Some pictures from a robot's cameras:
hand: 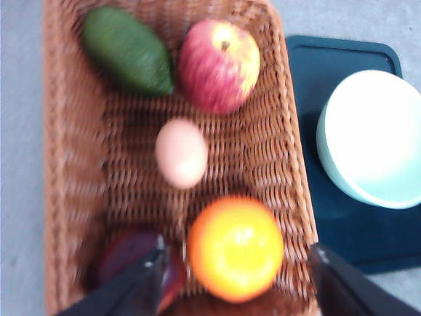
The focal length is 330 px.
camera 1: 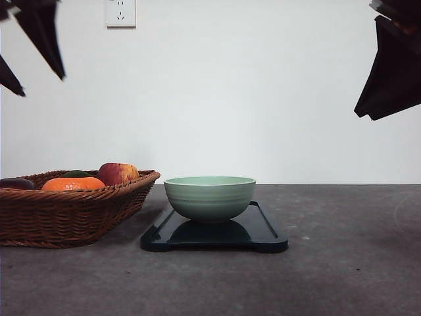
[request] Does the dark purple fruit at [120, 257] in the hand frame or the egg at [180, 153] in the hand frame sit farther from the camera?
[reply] The egg.
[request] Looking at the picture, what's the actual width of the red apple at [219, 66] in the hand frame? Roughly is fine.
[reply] 7 centimetres.
